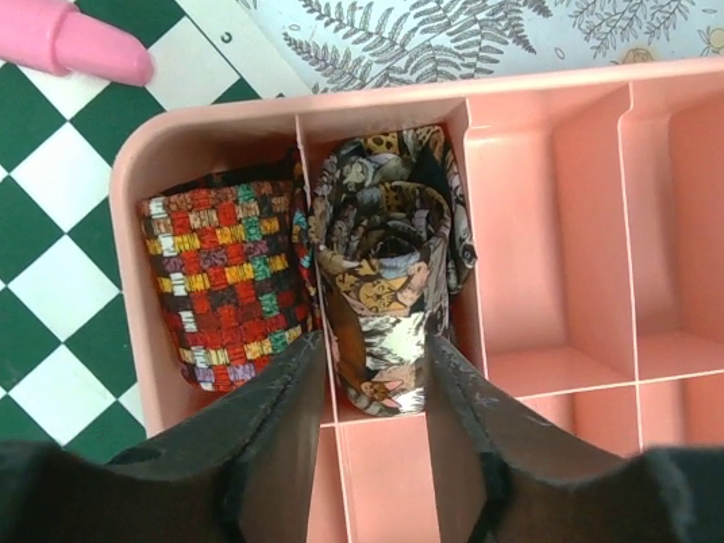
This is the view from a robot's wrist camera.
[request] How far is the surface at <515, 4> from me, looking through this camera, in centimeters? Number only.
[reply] 28
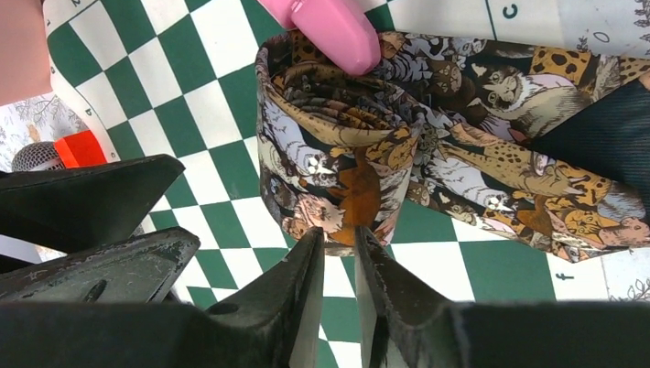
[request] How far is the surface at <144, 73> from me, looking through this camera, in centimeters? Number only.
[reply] 27
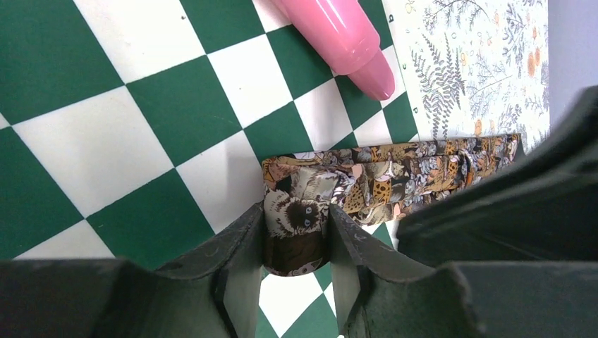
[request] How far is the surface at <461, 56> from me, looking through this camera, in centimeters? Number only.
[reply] 31
